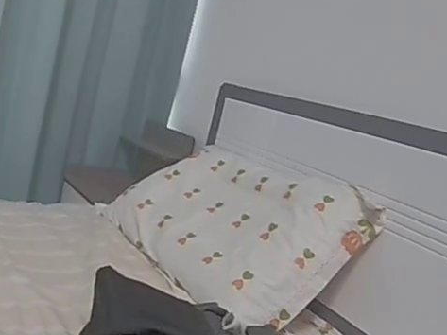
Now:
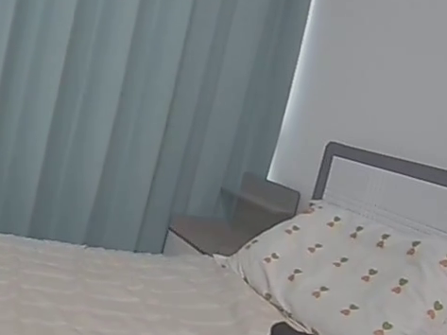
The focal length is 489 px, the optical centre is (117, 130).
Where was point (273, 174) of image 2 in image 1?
[173, 121]
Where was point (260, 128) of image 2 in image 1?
[159, 73]
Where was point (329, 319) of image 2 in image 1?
[189, 267]
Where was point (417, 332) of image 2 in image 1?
[282, 283]
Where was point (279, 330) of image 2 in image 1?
[103, 276]
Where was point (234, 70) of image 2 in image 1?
[127, 12]
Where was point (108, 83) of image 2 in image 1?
out of view
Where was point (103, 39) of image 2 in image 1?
out of view
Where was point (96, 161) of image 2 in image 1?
out of view
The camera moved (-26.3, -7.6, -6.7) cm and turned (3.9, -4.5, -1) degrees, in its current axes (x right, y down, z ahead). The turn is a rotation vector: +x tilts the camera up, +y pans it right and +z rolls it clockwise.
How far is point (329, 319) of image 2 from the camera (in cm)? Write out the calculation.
Same point in image 1: (189, 267)
Lens distortion: too large to triangulate
Depth ≈ 102.3 cm
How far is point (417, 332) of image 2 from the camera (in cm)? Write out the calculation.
Same point in image 1: (282, 283)
Lens distortion: too large to triangulate
Depth ≈ 89.1 cm
